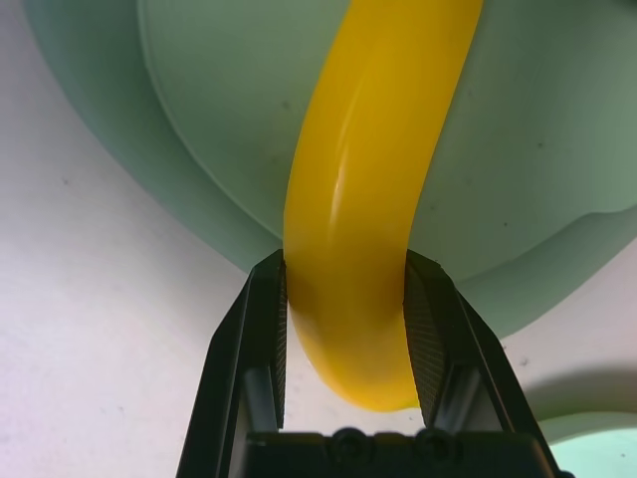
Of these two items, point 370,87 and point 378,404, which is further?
point 378,404

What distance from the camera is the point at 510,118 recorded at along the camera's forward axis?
5.20 inches

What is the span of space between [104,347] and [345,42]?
0.141m

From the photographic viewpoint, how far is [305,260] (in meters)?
0.112

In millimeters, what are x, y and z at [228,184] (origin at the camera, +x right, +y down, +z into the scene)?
(-29, -19, 136)

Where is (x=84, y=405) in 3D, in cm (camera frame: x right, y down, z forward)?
(-9.6, 7.0, 16.2)

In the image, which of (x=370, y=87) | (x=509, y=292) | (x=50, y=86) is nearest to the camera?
(x=370, y=87)

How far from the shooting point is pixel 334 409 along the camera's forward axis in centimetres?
16.8

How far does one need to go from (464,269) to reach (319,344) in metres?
0.067

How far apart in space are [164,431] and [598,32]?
22.2 centimetres

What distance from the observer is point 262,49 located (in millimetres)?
121

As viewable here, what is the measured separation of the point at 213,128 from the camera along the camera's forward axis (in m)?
0.128

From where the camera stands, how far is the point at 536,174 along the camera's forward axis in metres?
0.140

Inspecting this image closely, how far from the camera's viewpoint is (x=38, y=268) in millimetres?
141

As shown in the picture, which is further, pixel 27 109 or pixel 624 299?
pixel 624 299

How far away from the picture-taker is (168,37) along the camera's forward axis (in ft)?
0.388

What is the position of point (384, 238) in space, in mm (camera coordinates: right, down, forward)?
(20, 0, 110)

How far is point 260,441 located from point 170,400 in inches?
4.72

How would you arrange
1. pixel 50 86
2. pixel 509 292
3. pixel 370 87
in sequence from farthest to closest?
pixel 509 292, pixel 50 86, pixel 370 87

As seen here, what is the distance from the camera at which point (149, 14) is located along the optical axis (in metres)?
0.116

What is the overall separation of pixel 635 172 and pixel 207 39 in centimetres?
15.8

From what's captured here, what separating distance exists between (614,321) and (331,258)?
139 millimetres
